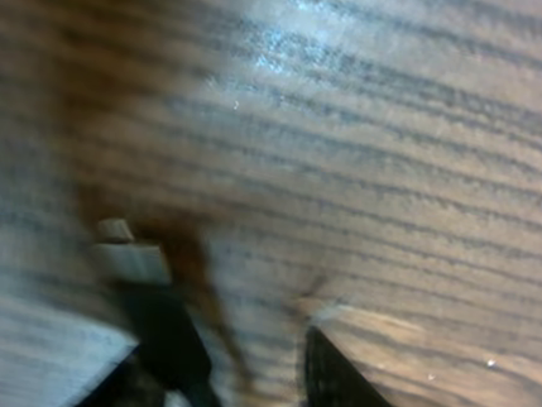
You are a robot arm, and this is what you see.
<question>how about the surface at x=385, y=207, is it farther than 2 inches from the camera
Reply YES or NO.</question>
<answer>YES</answer>
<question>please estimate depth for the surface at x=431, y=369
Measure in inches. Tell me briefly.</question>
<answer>4.8 inches.</answer>
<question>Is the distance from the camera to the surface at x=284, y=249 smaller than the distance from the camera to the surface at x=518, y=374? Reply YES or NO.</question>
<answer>YES</answer>
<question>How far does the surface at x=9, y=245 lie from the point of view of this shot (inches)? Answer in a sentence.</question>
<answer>It's roughly 3.0 inches from the lens.</answer>
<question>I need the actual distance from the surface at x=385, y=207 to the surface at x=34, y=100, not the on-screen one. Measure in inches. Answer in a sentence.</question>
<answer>It's about 2.9 inches.</answer>
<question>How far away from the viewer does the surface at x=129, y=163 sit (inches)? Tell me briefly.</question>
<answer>3.0 inches.</answer>
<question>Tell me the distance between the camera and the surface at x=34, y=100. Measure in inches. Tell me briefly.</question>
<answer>About 2.6 inches from the camera.</answer>
